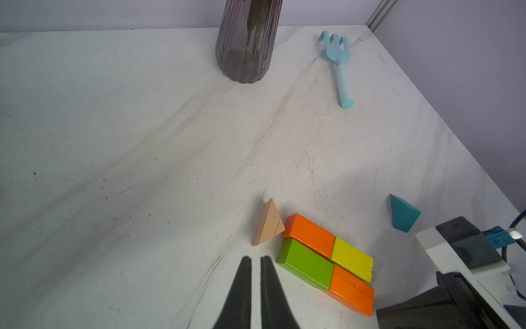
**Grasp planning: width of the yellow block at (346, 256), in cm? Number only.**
3.1

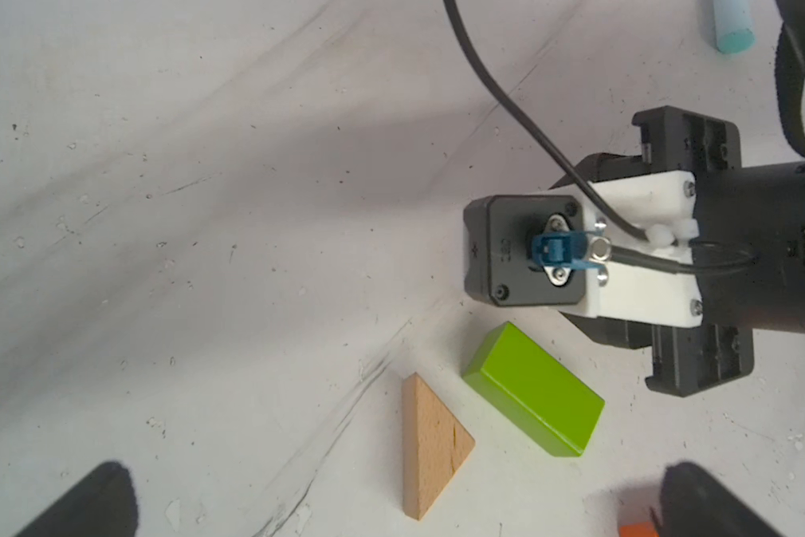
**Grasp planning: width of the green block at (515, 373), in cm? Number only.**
3.6

